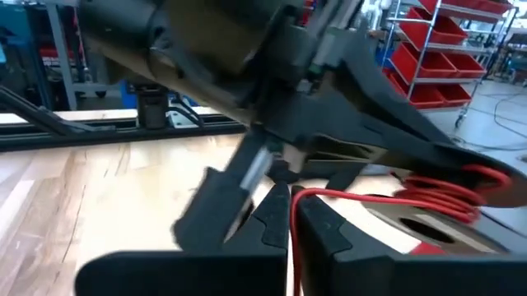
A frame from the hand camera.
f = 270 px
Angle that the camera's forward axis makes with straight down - 63°
